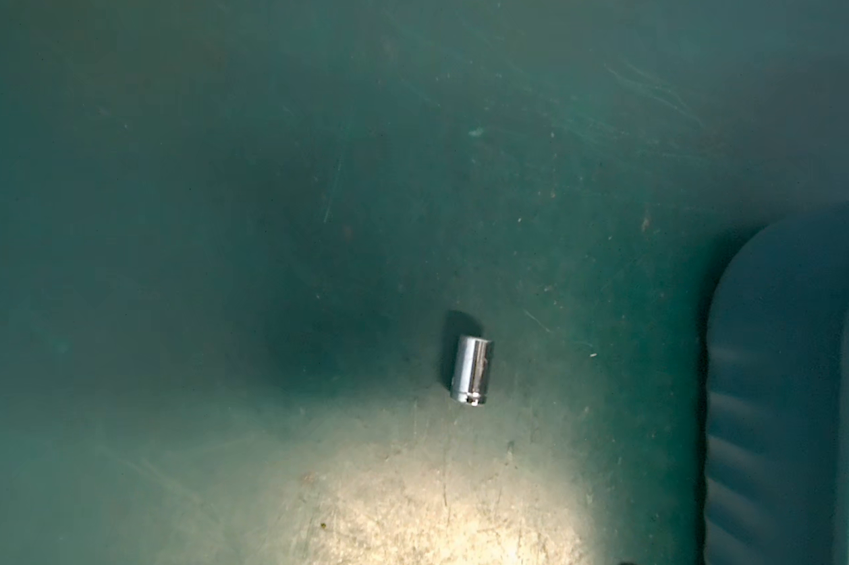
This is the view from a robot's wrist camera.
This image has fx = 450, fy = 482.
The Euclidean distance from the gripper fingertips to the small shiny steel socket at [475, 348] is 6.7 centimeters.
